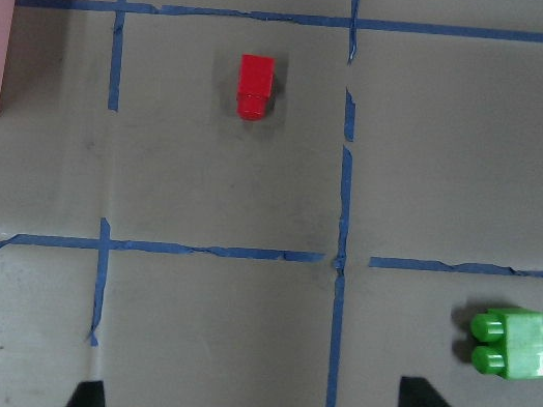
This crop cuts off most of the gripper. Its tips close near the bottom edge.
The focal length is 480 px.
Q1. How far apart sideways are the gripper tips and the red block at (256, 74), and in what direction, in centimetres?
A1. 2.7 to the right

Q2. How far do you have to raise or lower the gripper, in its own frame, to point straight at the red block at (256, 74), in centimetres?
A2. 15.8 up

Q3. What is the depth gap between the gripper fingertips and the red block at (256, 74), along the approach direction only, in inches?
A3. 12.2

